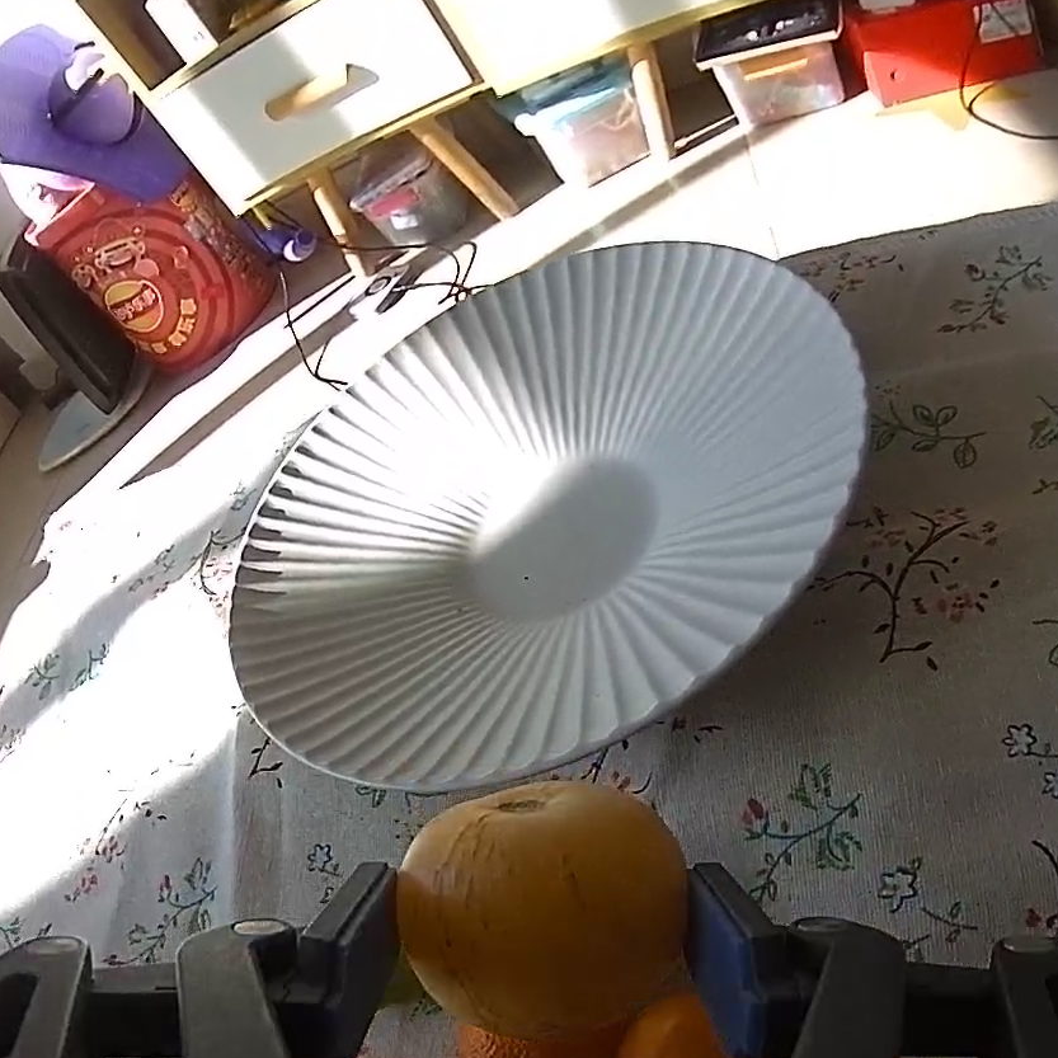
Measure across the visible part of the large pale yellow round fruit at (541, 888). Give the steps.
True span ≈ 3.7 cm
Endpoints: (541, 784), (541, 1037)
Apparent span = 1037 − 784 = 253 px
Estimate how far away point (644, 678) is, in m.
0.221
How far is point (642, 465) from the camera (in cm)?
29.5
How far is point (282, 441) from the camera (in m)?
0.402
